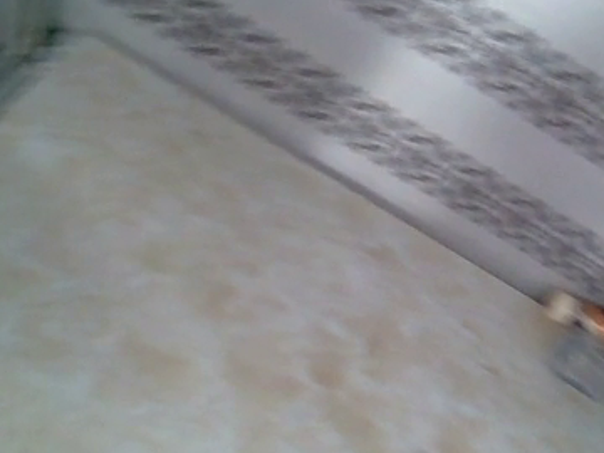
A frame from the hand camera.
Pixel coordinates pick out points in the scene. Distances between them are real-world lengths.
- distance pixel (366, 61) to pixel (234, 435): 34 cm.
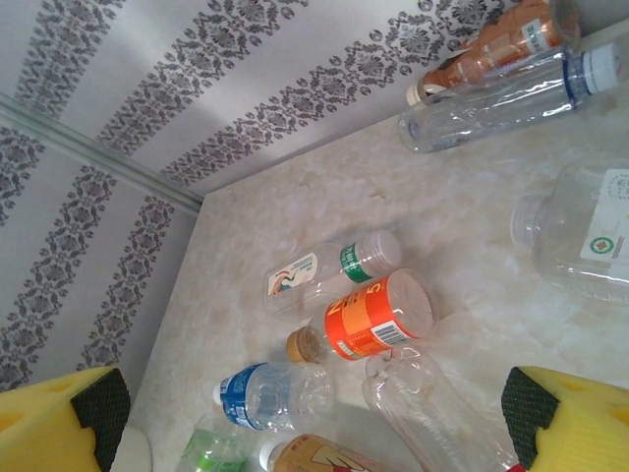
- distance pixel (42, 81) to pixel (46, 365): 48 cm.
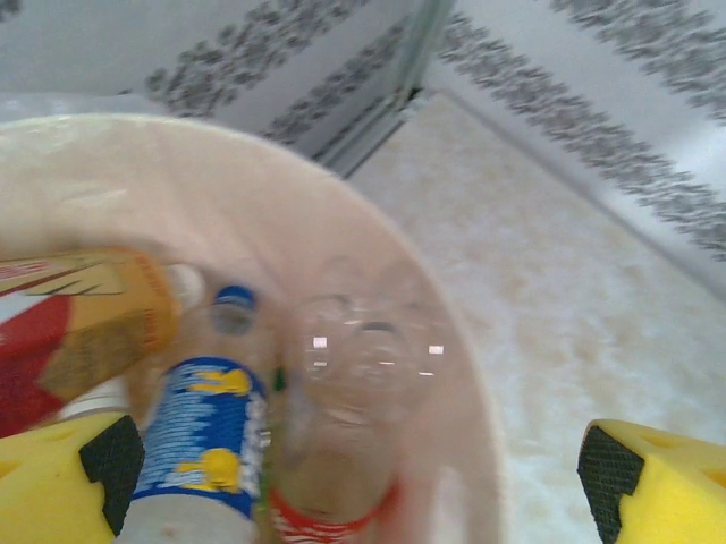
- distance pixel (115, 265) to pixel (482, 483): 19 cm.
